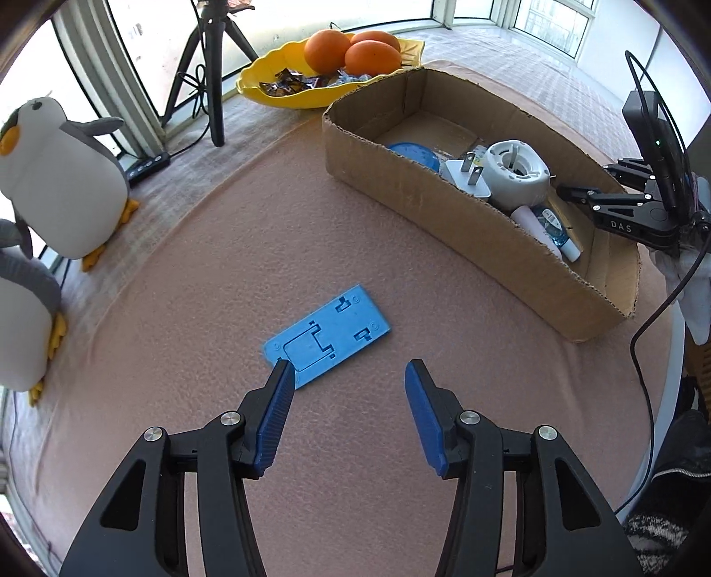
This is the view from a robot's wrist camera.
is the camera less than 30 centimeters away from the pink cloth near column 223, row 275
yes
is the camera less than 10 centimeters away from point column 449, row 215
no
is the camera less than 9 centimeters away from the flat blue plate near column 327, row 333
no
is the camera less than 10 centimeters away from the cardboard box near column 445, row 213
no
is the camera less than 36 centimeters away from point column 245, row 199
yes
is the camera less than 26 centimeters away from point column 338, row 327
yes
